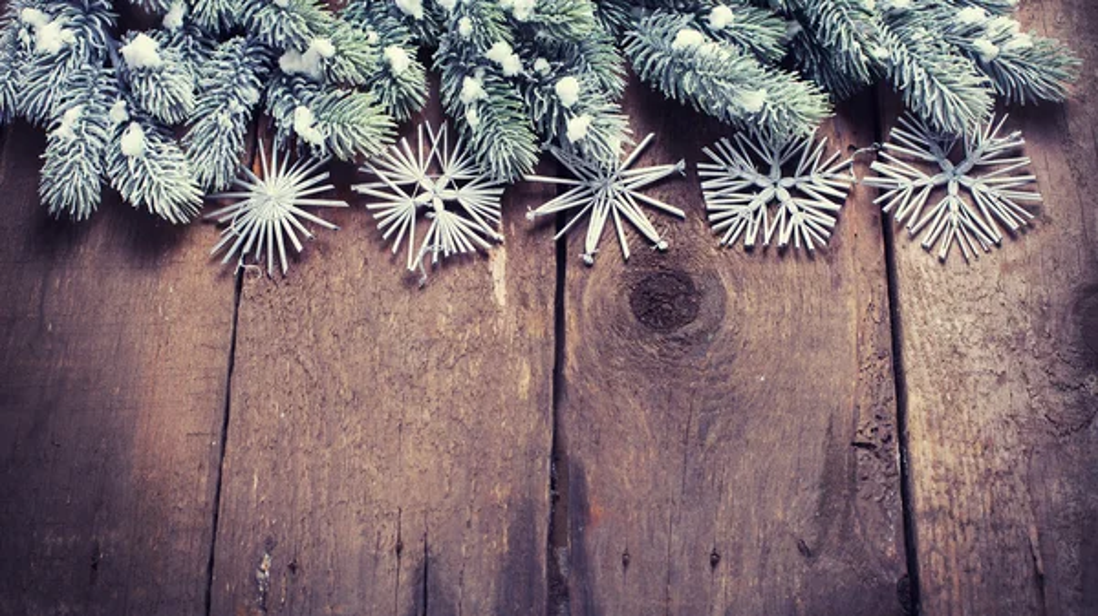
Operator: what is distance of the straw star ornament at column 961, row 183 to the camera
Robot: 0.518 metres
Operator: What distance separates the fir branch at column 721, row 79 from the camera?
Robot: 0.484 metres
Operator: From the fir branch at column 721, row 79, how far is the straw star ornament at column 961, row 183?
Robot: 0.099 metres
